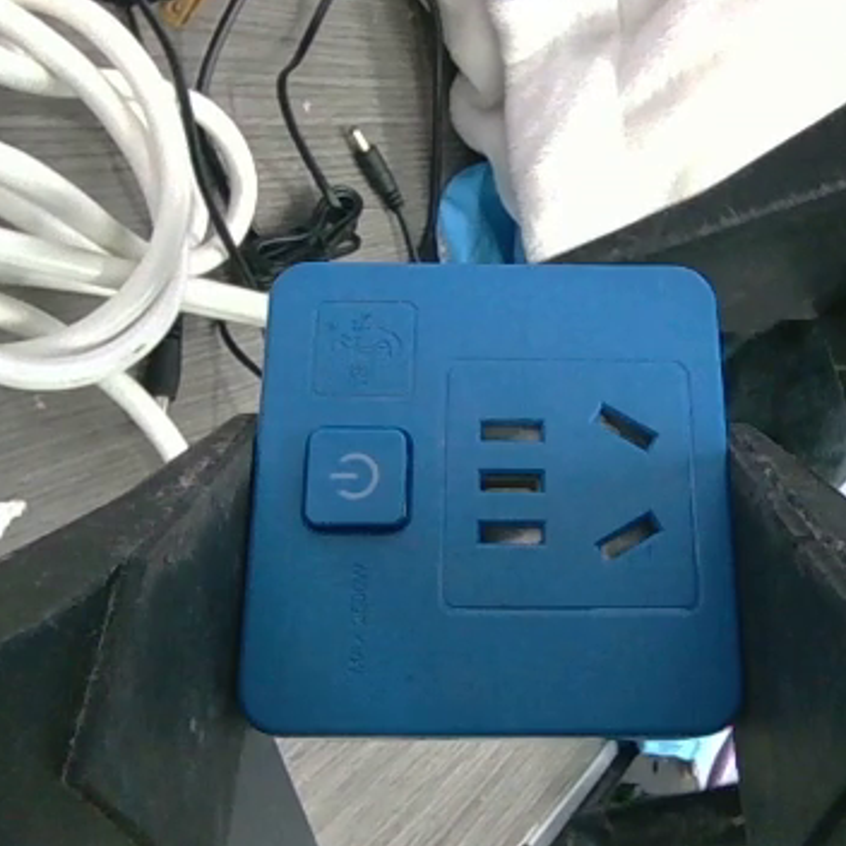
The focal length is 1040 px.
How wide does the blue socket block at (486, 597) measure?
about 5.7cm
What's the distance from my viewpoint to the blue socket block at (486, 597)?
about 12.1cm
